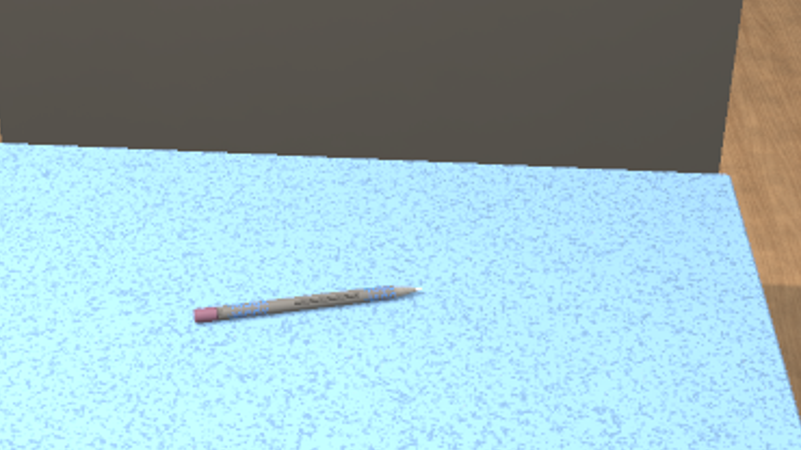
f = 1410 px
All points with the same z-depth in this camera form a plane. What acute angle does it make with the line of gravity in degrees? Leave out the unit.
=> 32
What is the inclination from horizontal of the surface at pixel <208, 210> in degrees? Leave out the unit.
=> 0
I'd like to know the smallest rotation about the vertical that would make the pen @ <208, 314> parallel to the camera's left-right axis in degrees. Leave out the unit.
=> 13
